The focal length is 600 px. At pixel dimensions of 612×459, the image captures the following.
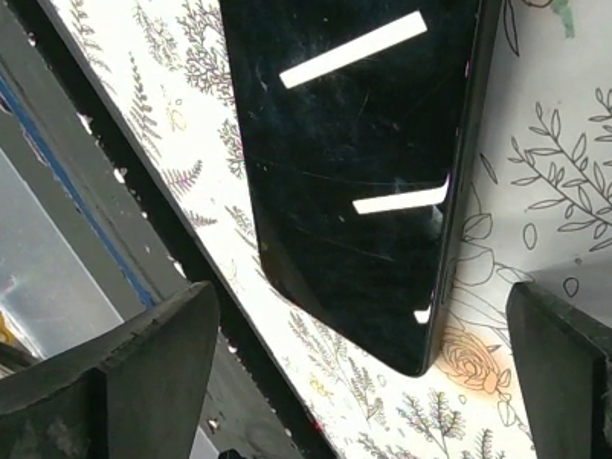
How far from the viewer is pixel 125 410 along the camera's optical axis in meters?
0.099

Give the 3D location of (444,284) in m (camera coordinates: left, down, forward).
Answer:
(-0.037, 0.015, 0.156)

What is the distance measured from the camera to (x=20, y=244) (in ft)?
1.545

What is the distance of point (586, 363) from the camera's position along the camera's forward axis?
0.093 metres

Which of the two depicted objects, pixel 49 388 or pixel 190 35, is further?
pixel 190 35

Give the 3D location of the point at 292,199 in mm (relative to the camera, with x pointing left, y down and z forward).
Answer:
(4, -9, 176)

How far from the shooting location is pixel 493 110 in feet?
0.402

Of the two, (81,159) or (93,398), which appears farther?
(81,159)

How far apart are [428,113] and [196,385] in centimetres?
7.9

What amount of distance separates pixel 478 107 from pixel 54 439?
0.308 ft

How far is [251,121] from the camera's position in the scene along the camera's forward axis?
168 mm

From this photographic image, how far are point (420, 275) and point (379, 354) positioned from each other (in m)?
0.049

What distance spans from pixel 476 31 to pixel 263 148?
0.266 ft

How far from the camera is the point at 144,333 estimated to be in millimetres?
111

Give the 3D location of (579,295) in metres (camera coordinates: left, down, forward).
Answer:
(-0.064, 0.015, 0.134)

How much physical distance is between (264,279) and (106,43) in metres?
0.104

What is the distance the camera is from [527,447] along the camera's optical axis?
0.183 metres

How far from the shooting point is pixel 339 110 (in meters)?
0.140

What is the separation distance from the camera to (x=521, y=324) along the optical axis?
0.134 metres

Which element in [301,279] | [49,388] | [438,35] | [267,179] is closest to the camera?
[49,388]

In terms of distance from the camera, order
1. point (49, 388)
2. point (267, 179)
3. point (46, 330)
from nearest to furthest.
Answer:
point (49, 388), point (267, 179), point (46, 330)

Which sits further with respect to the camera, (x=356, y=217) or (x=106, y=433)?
(x=356, y=217)

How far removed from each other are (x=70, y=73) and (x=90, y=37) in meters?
0.034
